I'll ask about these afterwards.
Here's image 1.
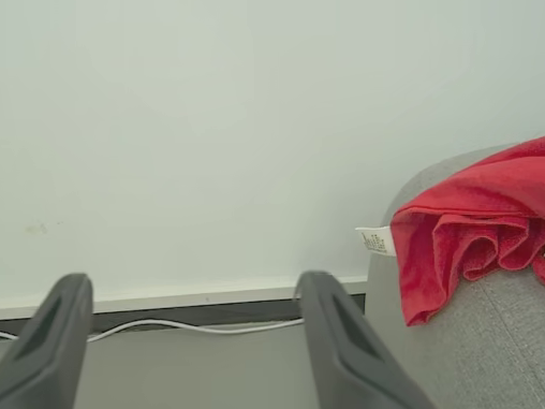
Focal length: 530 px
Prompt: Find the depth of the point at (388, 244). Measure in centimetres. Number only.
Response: 41.3

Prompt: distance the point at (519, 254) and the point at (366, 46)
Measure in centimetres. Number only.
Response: 33.6

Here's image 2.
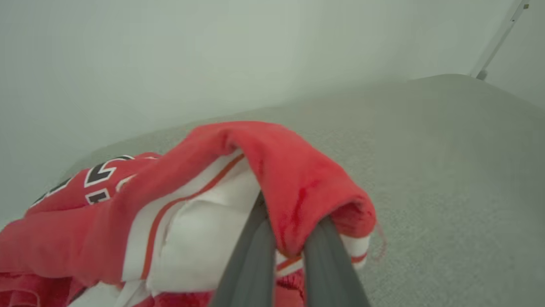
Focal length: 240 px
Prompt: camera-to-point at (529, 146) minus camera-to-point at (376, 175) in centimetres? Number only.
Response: 10.0

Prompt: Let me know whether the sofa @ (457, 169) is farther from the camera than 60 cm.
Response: no

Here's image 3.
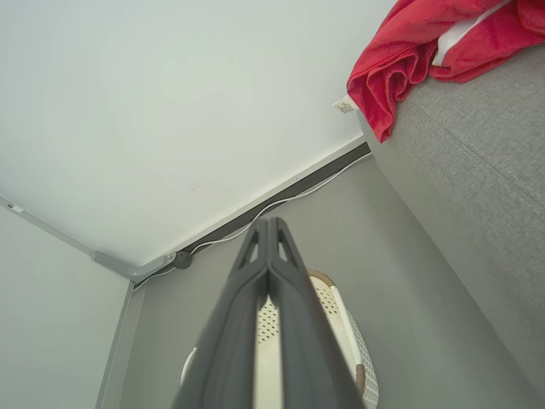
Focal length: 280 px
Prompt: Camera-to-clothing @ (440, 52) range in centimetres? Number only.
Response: 24.6

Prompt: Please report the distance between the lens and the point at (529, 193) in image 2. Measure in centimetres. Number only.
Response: 30.3

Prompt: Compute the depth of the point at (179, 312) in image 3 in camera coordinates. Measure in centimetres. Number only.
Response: 76.3

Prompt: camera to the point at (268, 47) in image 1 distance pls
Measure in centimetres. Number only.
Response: 60.7

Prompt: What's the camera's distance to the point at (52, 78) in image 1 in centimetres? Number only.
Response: 60.1

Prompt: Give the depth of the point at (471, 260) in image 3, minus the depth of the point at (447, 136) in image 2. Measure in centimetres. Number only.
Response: -10.7

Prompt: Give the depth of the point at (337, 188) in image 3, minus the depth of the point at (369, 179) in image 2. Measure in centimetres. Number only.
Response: 42.8

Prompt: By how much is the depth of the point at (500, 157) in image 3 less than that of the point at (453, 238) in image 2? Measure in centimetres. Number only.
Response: 3.4

